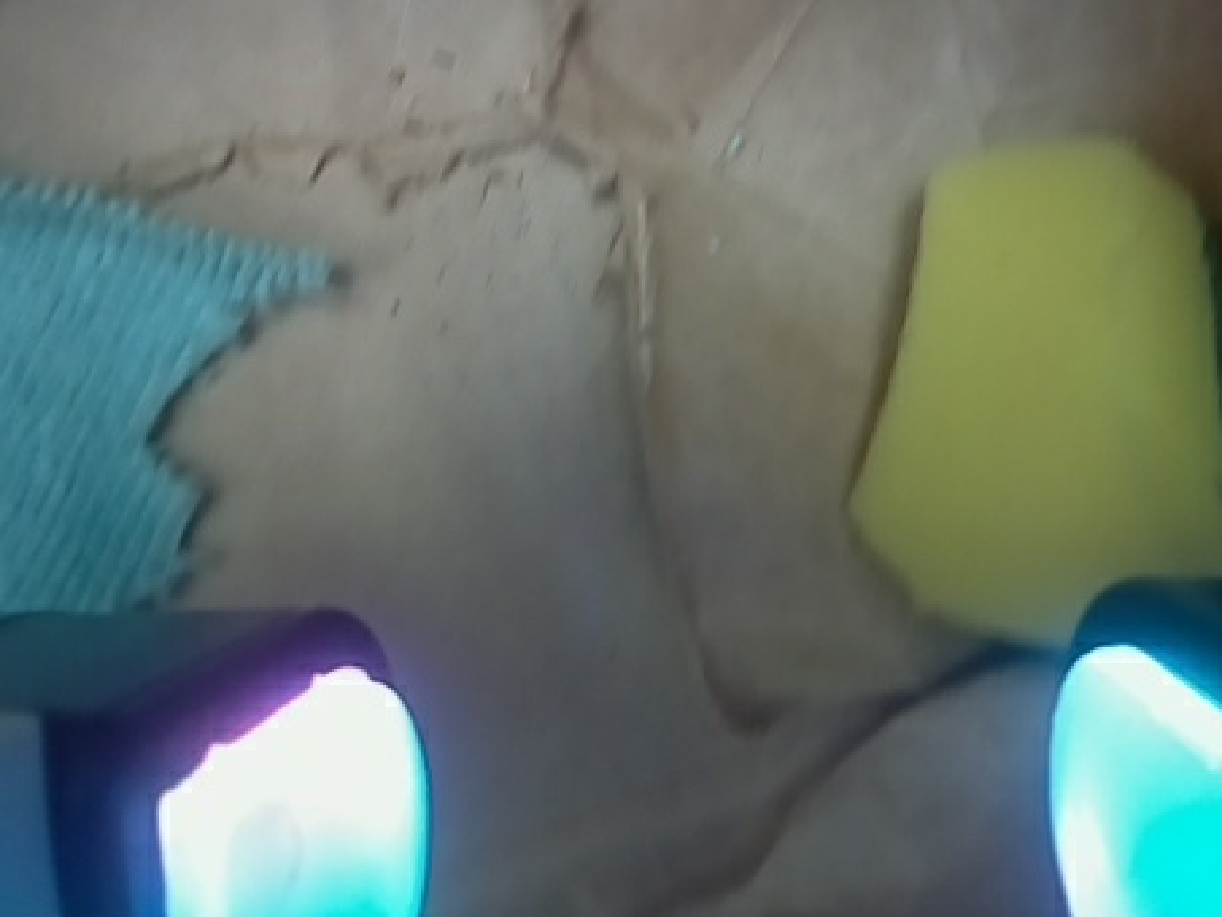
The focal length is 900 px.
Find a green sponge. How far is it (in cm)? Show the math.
Location: (1050, 454)
Opposite edges: (886, 400), (1220, 384)
Apparent size = sqrt((1220 - 886)^2 + (400 - 384)^2) = 334 px
Physical size ≈ 3.8 cm
Distance from the camera = focal length * physical size / apparent size = 900 * 3.8 / 334 = 10.2 cm
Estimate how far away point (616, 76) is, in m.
0.111
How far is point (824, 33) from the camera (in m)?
0.116
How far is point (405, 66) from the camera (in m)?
0.108
